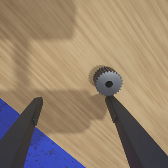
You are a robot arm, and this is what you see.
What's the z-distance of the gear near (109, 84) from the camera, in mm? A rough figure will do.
approx. 120 mm
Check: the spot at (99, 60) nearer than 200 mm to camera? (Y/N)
Y
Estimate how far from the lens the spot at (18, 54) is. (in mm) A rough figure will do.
approx. 119 mm
